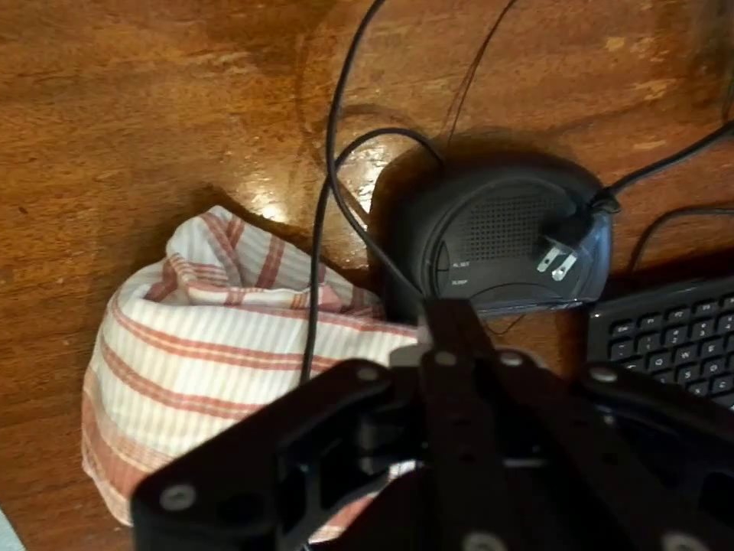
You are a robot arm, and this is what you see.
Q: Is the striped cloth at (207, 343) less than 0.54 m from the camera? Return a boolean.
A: True
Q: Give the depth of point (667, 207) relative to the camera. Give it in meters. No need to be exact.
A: Estimated at 0.38 m.
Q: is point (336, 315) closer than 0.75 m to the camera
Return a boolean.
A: True
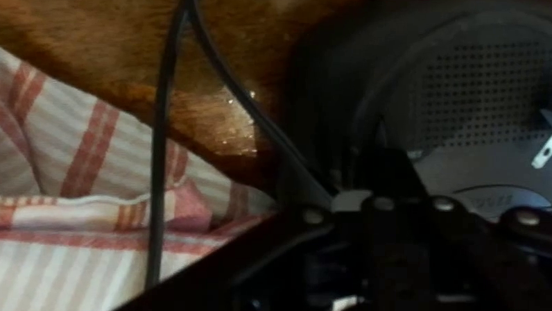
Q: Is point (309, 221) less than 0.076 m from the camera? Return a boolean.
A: False
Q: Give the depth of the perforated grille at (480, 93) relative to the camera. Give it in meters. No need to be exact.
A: Estimated at 0.17 m.
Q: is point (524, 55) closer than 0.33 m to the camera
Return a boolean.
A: True
